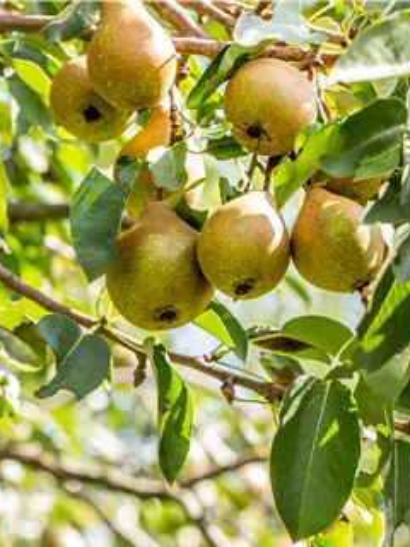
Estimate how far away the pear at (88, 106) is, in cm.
135.2
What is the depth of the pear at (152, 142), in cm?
135.8
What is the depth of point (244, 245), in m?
1.21
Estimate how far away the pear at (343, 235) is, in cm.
120.7
